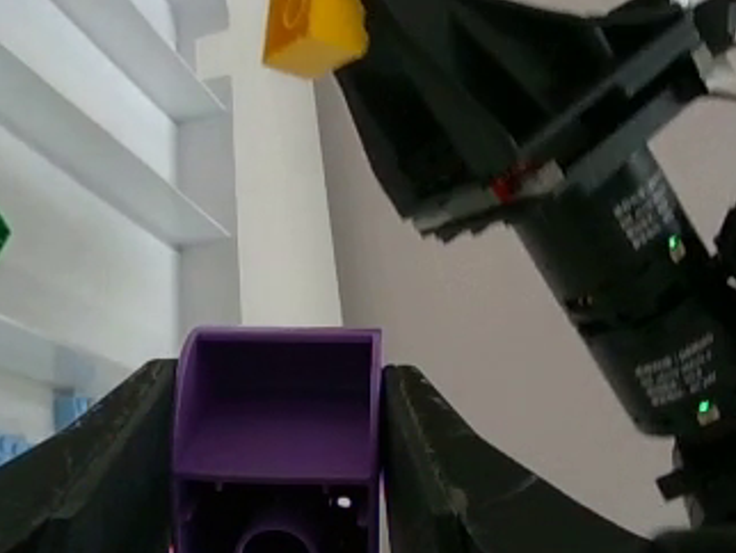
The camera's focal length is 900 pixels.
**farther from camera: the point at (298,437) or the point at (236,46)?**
point at (236,46)

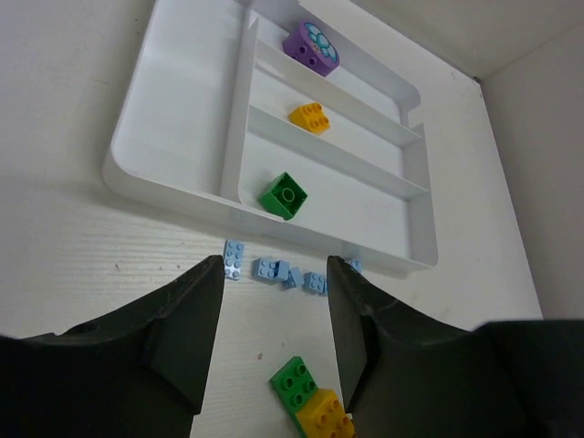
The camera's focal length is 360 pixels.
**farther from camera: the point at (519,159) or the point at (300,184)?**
point at (519,159)

